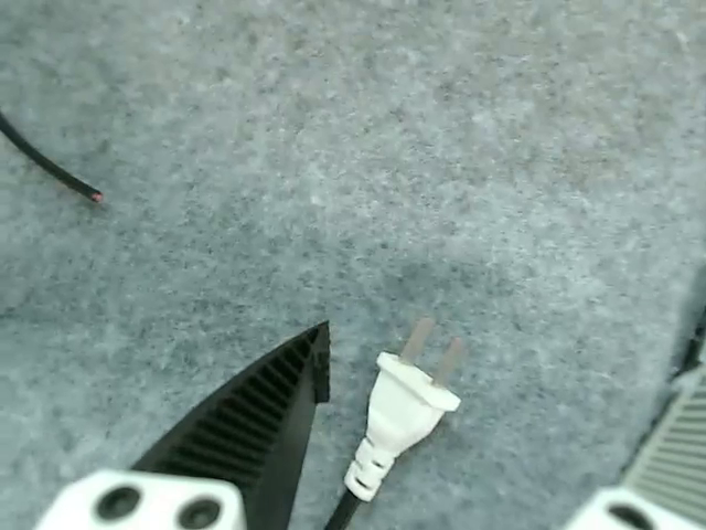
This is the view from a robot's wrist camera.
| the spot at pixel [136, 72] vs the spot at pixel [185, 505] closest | the spot at pixel [185, 505] |
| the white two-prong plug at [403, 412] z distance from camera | 5.3 inches |
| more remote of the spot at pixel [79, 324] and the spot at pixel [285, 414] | the spot at pixel [79, 324] |
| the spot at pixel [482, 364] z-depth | 5.9 inches |
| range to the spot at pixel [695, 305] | 5.9 inches |
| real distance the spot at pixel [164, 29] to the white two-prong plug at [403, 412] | 5.6 inches |
